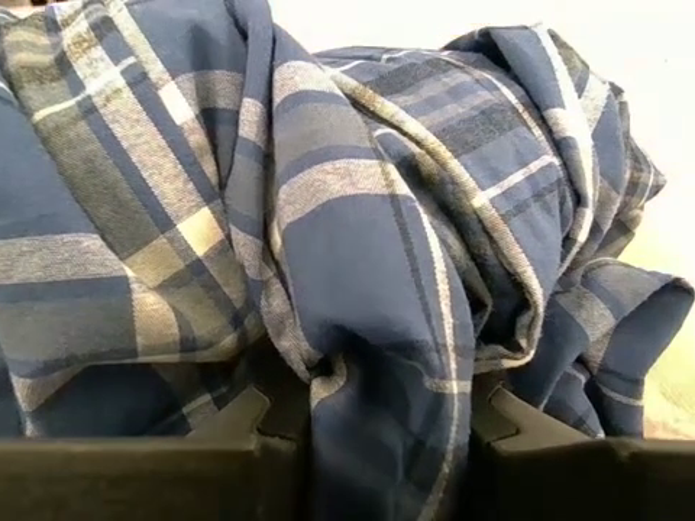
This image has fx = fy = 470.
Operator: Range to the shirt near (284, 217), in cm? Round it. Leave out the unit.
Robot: 8
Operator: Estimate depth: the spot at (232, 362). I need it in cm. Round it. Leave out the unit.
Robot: 10
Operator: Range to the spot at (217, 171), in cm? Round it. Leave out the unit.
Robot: 9
